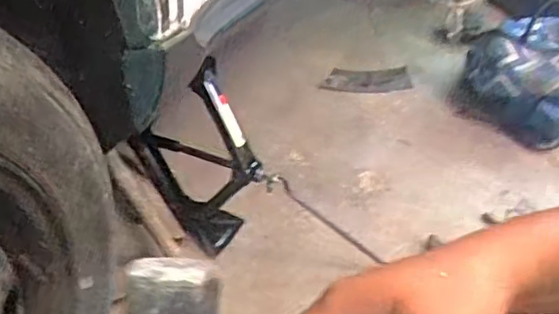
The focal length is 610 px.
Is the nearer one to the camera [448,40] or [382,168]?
[382,168]

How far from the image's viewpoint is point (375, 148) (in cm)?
133.5

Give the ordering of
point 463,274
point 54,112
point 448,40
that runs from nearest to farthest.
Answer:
point 463,274, point 54,112, point 448,40

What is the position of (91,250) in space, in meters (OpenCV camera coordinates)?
(-0.198, 0.098, 0.627)

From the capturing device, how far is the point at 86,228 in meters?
0.606

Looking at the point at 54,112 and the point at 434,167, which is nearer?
the point at 54,112

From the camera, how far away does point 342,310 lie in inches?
13.76

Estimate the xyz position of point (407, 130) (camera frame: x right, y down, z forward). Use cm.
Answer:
(28.5, -5.9, 139.7)

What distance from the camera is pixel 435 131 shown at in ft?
4.631

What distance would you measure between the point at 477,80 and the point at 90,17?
3.362ft

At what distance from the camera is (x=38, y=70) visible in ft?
1.575

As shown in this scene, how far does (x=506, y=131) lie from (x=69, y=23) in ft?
3.614

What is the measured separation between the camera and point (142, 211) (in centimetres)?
95.6

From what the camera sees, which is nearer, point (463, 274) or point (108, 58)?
point (463, 274)

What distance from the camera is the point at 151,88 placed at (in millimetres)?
612

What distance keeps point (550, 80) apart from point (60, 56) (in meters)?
1.053

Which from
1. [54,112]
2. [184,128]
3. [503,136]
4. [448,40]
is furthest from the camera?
[448,40]

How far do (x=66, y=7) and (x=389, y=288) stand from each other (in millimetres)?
405

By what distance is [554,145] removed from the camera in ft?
4.558

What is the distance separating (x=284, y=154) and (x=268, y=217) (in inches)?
7.82

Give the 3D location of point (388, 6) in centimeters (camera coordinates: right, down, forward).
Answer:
(30.4, -42.4, 174.7)

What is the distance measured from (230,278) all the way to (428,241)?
362mm

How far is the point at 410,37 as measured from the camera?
5.563 feet
